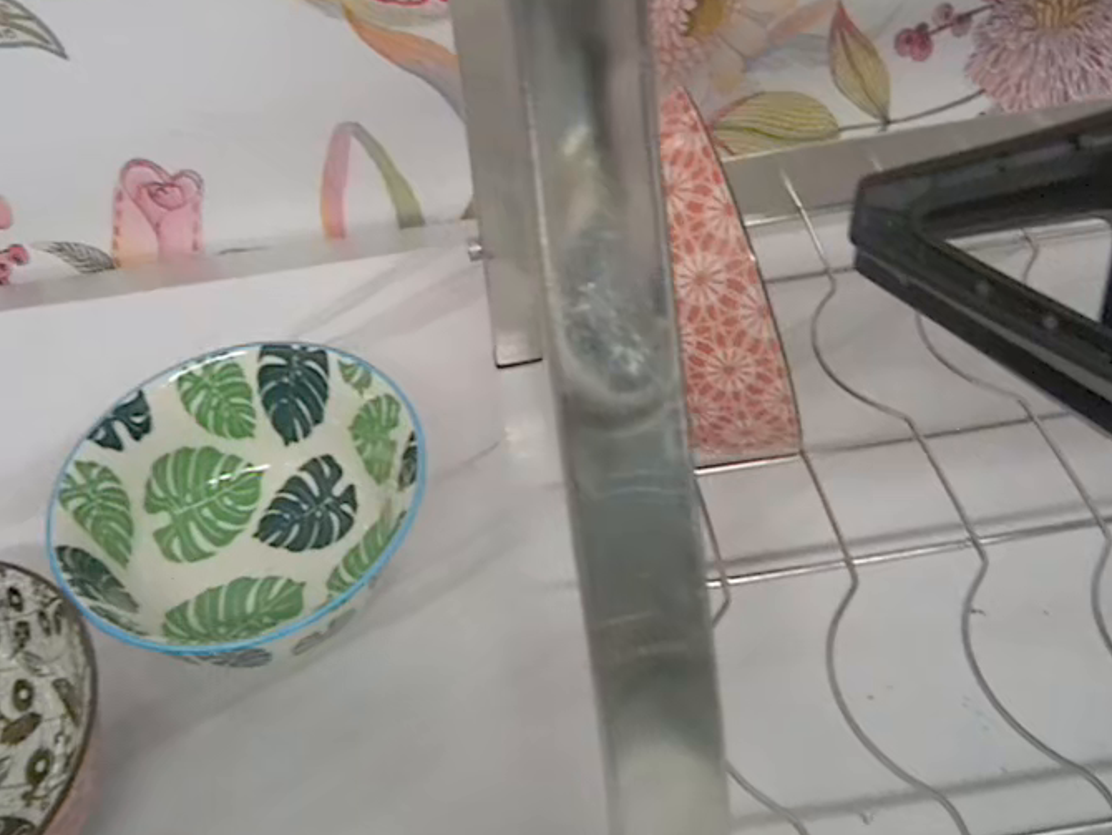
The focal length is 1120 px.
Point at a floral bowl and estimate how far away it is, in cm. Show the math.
Location: (241, 487)
Endpoints: (112, 408), (369, 588)
Size in pixels = √((369 - 112)² + (588 - 408)²) = 314 px
Physical size ≈ 10.7 cm
Distance = focal length × physical size / size in pixels = 1120 × 10.7 / 314 = 38.2 cm
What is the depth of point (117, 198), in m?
0.551
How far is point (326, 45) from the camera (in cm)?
51.5
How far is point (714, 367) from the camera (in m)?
0.312
